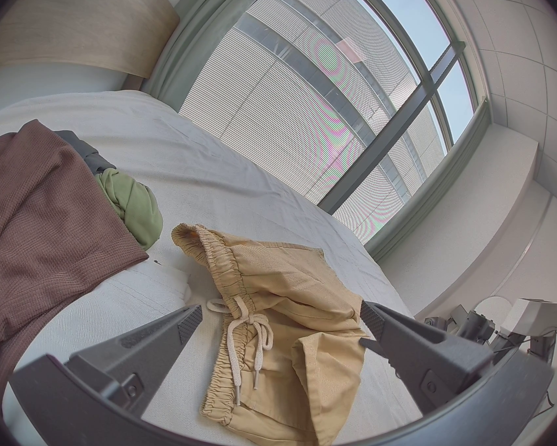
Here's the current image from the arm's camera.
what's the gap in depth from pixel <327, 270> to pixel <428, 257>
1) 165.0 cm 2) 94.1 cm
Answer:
2
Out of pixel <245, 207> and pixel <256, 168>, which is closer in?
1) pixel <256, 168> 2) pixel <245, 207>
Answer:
2
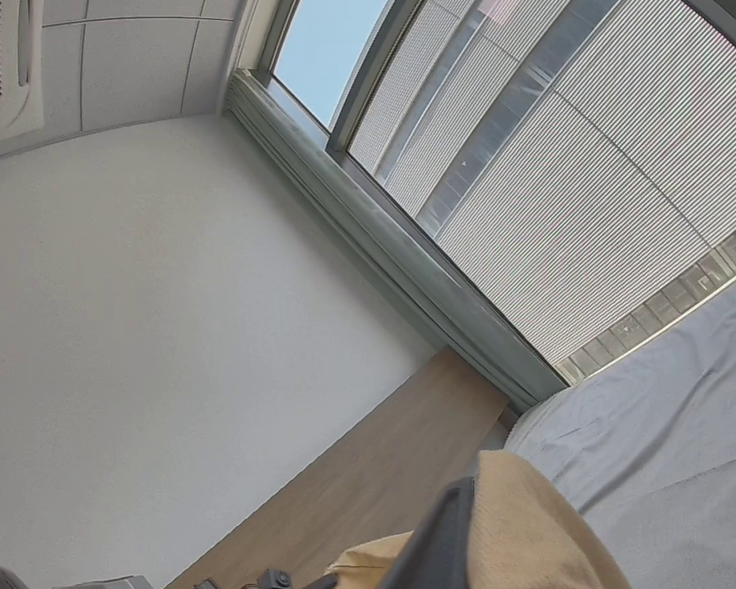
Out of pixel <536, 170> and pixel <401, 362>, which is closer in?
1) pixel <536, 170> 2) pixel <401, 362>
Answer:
1
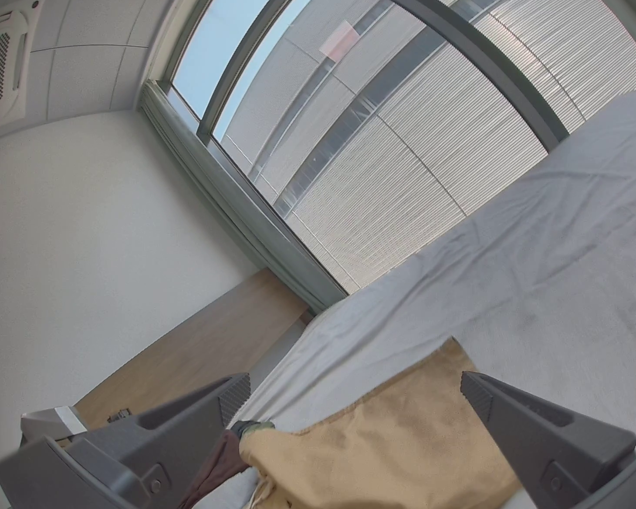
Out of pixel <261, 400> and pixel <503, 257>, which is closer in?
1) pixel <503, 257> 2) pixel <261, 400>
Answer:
1
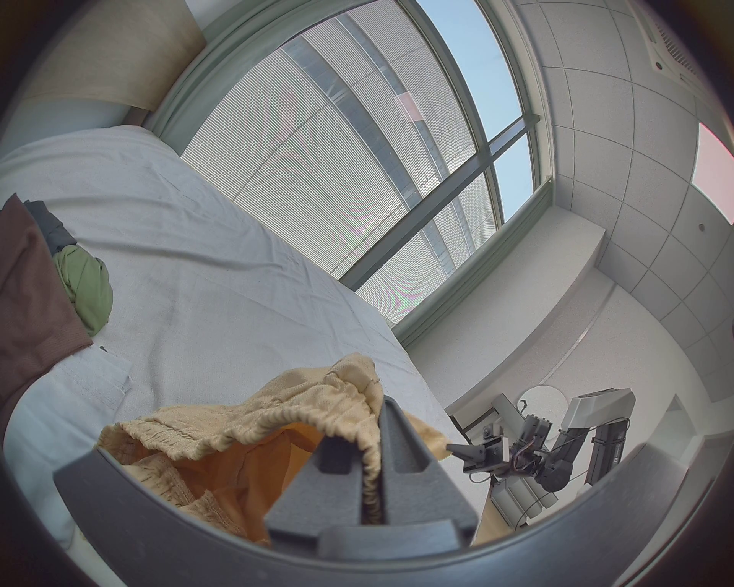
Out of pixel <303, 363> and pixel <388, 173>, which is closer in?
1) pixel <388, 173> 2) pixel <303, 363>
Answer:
2
